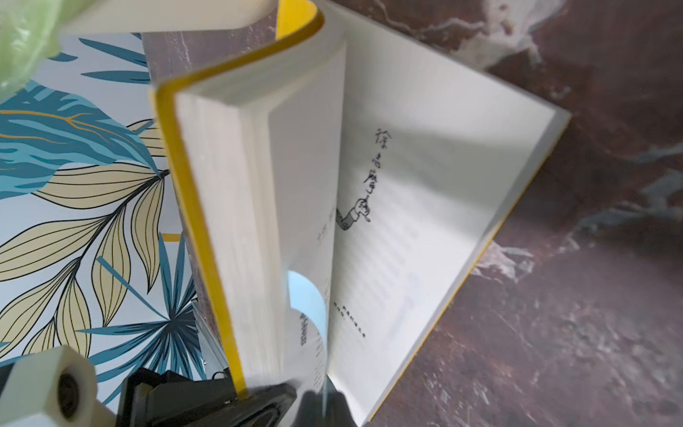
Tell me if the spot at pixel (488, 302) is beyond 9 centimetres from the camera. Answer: yes
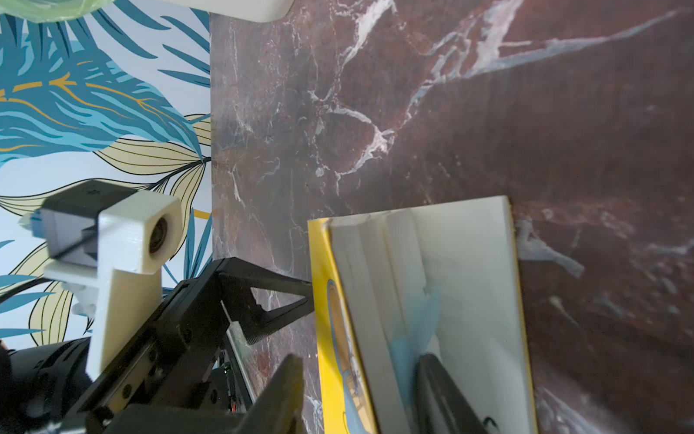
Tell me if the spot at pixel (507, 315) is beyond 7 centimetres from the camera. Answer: yes
